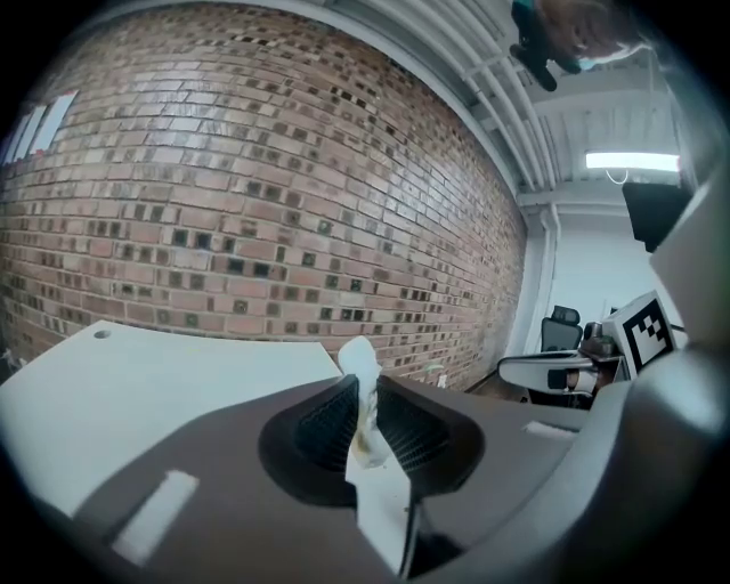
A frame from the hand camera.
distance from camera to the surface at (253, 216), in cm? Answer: 43.7 cm
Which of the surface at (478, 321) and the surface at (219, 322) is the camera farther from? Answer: the surface at (478, 321)
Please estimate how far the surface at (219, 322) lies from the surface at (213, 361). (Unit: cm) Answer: 14.4 cm
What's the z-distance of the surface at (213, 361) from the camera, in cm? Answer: 33.0 cm
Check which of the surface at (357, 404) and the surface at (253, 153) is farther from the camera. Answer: the surface at (253, 153)
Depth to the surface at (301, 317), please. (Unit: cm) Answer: 56.6 cm
